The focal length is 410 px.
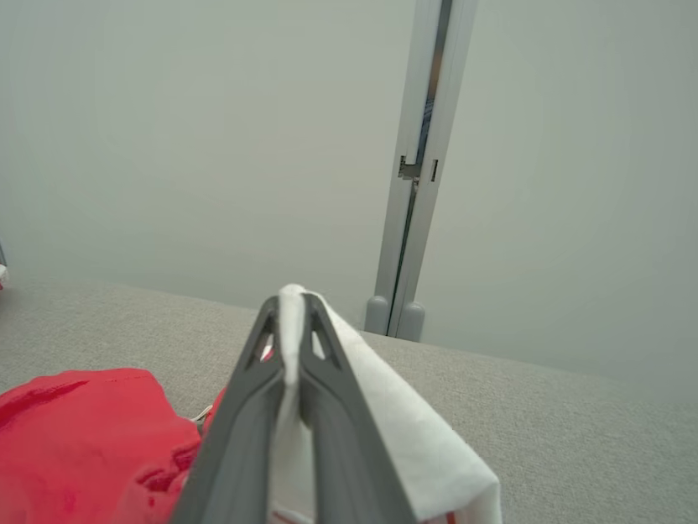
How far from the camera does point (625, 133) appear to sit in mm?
642

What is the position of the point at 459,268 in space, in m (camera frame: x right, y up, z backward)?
(0.187, -0.012, -0.758)

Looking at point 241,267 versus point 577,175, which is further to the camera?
point 241,267

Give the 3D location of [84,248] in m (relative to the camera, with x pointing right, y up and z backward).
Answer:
(-0.613, 0.033, -0.876)

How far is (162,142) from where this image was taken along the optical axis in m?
0.754

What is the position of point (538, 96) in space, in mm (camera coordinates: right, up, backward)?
(265, 234, -643)

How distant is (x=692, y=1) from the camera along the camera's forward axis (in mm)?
575

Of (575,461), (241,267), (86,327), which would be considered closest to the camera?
(575,461)

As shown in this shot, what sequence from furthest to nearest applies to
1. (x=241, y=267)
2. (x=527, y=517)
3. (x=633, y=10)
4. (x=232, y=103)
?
(x=241, y=267)
(x=232, y=103)
(x=633, y=10)
(x=527, y=517)

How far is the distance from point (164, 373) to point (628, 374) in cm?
77.1

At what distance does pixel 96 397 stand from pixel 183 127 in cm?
60.7

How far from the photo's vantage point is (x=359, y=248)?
2.556 feet

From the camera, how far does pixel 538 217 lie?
0.705 metres

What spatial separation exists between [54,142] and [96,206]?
0.156 m

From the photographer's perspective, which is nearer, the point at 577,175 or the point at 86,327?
the point at 86,327

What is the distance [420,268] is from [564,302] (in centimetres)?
23.5

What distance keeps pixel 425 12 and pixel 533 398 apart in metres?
0.538

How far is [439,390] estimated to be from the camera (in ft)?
1.253

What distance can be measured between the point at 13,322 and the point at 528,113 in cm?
72.2

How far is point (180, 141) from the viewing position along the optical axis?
74.9cm

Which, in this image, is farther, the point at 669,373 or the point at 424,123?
the point at 669,373

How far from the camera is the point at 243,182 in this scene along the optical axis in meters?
0.761

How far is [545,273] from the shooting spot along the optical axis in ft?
2.413
